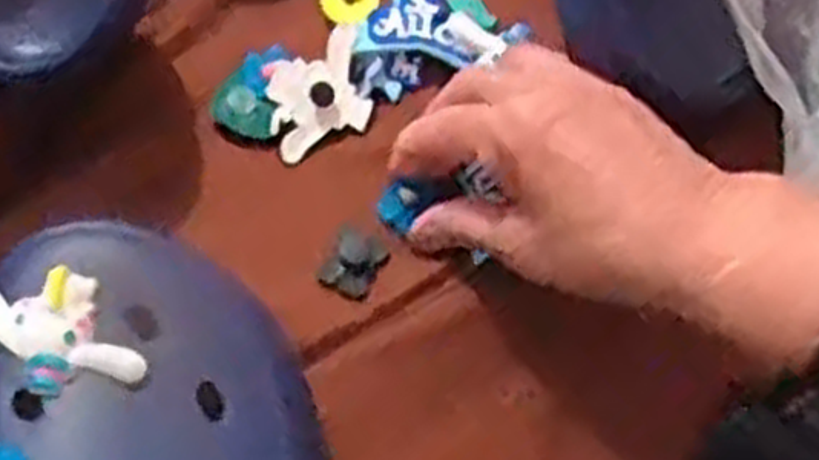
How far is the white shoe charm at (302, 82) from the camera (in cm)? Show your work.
Edge pixels: (354, 24), (286, 164)
Actual size ≈ 6.3 cm
Apparent size = √((354 − 286)² + (164 − 24)²) = 156 px
Focal length ≈ 1210 px
Depth = focal length × actual size / apparent size = 1210 × 6.3 / 156 = 48.9 cm
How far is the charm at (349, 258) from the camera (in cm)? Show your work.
Edge pixels: (371, 235), (340, 295)
Actual size ≈ 2.6 cm
Apparent size = √((371 − 340)² + (295 − 235)²) = 68 px
Depth = focal length × actual size / apparent size = 1210 × 2.6 / 68 = 46.3 cm
